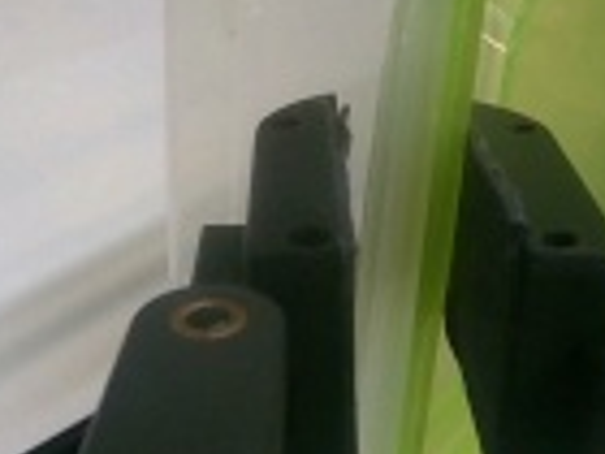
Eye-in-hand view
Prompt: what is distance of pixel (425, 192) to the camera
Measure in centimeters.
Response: about 9.9 cm

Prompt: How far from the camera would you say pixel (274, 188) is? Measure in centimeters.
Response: about 9.4 cm

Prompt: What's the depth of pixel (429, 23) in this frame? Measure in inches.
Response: about 3.7 in

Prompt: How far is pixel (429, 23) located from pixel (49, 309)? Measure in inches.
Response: about 5.6 in

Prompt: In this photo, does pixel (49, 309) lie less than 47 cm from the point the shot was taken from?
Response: yes

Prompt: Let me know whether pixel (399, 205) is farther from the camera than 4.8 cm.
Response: yes

